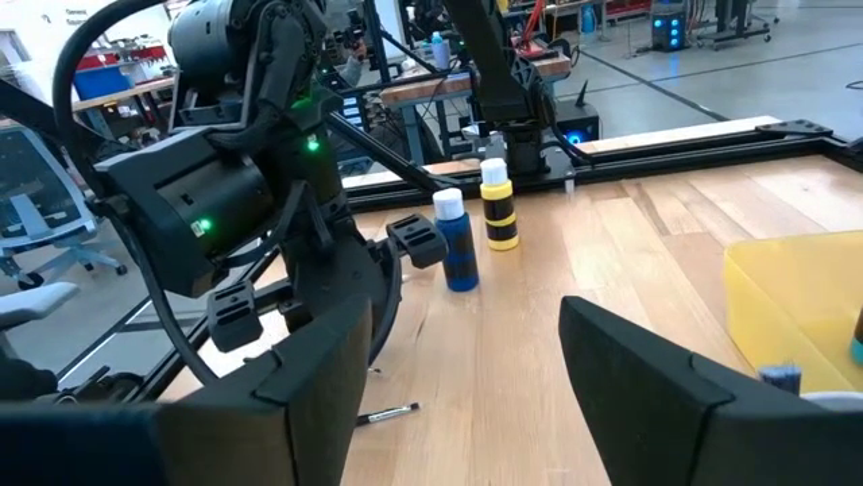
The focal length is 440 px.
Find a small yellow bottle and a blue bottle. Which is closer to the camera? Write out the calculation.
Small yellow bottle: at (495, 188), depth ≈ 46.3 cm
Blue bottle: at (451, 216), depth ≈ 40.5 cm
Comparison: 40.5 < 46.3
Answer: blue bottle
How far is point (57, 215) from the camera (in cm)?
257.3
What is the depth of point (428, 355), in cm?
36.5
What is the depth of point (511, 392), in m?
0.314
